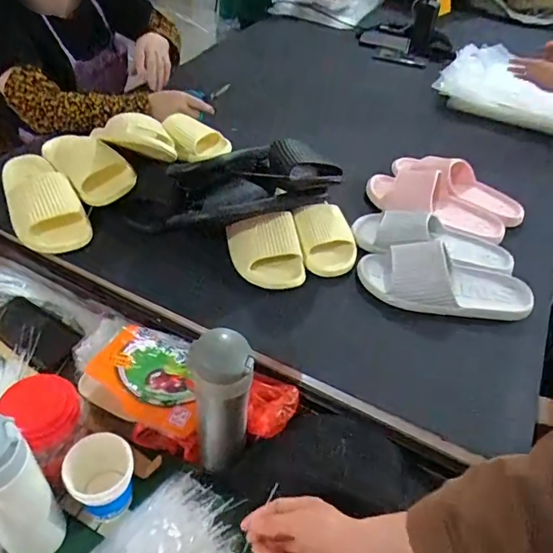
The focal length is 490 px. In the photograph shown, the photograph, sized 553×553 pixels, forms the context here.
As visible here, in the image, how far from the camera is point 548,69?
4.082 ft

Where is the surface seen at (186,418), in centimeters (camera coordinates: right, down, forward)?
(-11.7, 18.3, 63.8)

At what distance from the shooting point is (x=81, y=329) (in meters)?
0.802

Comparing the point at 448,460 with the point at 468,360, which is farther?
the point at 468,360

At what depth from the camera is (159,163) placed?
0.891 m

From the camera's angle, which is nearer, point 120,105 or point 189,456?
point 189,456

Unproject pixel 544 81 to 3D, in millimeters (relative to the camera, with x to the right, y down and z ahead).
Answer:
(676, -491, 1245)

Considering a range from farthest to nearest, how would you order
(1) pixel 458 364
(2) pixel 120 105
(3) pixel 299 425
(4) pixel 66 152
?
(2) pixel 120 105 → (4) pixel 66 152 → (1) pixel 458 364 → (3) pixel 299 425

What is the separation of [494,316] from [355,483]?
0.339 metres

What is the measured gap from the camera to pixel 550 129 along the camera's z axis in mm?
1320

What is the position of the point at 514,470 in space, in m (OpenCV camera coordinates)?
(0.184, 0.150, 0.383)

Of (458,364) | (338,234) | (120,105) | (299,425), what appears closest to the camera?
(299,425)

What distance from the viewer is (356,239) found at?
0.849m

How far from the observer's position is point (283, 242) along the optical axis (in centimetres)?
79.7

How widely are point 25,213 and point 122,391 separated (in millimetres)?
386

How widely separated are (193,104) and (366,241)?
0.493 m

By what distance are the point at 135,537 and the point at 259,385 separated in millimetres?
226

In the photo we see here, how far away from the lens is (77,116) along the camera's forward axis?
103.8 cm

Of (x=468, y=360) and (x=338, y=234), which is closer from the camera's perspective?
(x=468, y=360)

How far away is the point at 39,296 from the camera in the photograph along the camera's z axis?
0.835 m

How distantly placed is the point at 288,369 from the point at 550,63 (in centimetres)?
110.5

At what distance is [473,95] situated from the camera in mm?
1281

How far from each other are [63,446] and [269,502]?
10.14 inches
